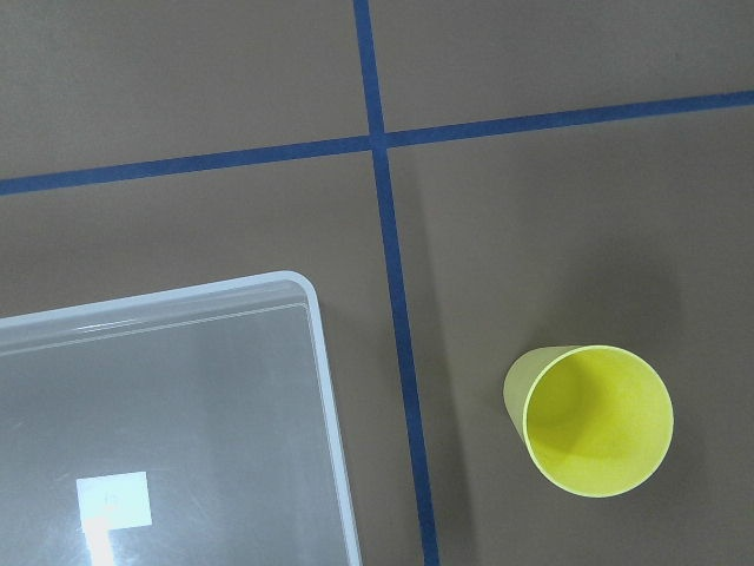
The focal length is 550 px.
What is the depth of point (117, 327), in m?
0.363
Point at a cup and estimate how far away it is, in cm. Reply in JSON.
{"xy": [594, 420], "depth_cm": 33.2}
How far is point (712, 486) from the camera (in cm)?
36.4
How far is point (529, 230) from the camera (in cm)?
36.7
